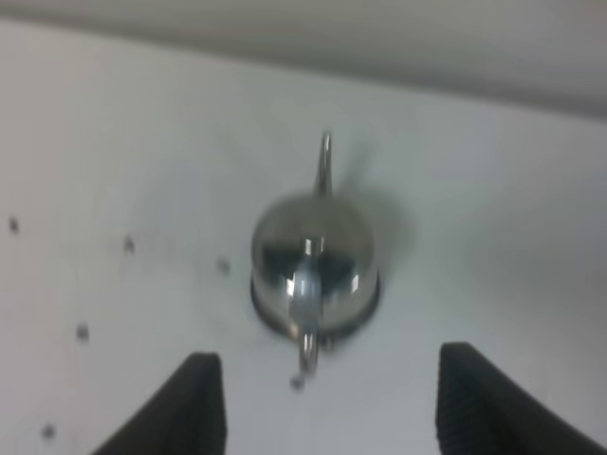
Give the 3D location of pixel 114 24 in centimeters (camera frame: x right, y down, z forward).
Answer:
(-18.3, -20.2, 56.3)

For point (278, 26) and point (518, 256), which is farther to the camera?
point (278, 26)

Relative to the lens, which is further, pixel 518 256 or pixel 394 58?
pixel 394 58

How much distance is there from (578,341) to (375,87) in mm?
257

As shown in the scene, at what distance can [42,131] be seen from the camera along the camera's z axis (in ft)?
1.61

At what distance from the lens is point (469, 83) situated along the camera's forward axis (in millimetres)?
529

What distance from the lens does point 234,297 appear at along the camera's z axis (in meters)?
0.42

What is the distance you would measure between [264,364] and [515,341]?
176mm

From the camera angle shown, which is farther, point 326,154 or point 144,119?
point 144,119

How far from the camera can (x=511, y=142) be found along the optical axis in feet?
1.53

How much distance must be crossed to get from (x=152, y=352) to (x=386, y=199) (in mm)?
211

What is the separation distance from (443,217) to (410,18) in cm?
18.1

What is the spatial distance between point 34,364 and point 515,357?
1.110 feet

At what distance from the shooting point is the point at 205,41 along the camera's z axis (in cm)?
55.6

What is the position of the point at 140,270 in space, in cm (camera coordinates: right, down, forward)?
(-12.3, 3.0, 43.7)

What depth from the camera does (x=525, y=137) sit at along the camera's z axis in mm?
468

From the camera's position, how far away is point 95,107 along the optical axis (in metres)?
0.50

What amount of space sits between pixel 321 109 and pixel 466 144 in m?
0.12

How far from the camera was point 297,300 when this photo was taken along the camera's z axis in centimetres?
33.0

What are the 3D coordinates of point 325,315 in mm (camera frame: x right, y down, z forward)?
(14, 51, 348)

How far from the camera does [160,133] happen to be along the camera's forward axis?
19.14 inches
